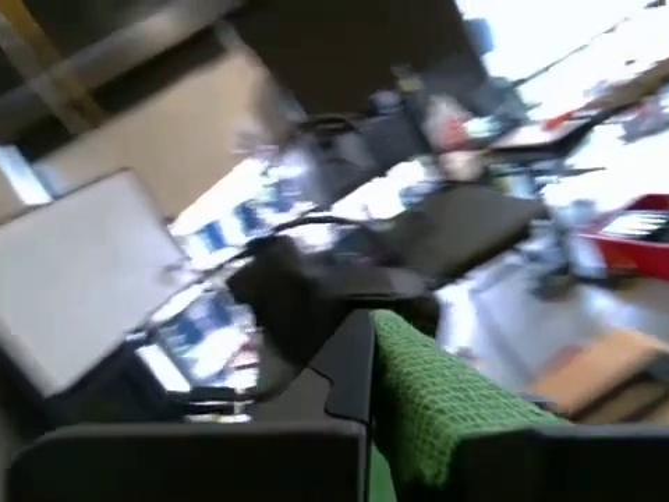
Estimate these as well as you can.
1. Estimate the distance from the camera to pixel [170, 329]. (in feet) Roughly is fine.
10 ft
2. Distance of pixel [119, 122] from the lens, in feet? Roughly is fine.
11 ft
3. Report the depth value at pixel [580, 343]. (in feet) Roughly is fine.
7 ft
4. If I'm looking through this camera, how far away is pixel [193, 151], in feet? Roughly is fine.
11 ft
5. What's the depth to pixel [480, 331], in feet? Roughly is fine.
8 ft
6. Pixel [119, 122] from pixel [580, 343], distance, in feet? Roughly is fine.
11 ft
